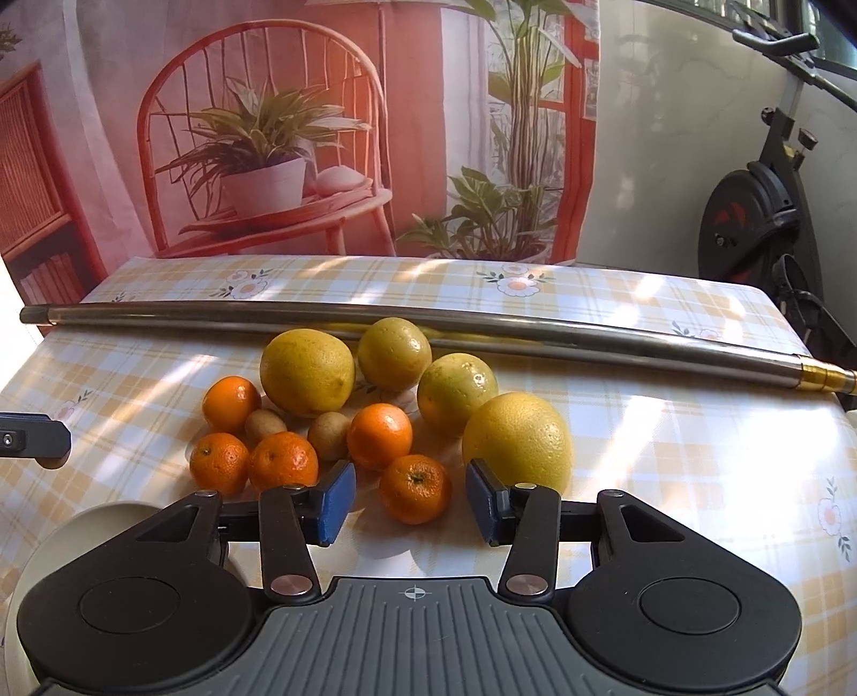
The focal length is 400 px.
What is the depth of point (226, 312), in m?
0.314
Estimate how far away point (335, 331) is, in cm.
29.5
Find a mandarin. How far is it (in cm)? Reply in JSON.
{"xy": [415, 488], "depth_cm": 18.7}
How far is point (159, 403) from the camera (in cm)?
27.5
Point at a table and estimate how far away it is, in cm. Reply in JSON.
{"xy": [696, 455], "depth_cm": 20.6}
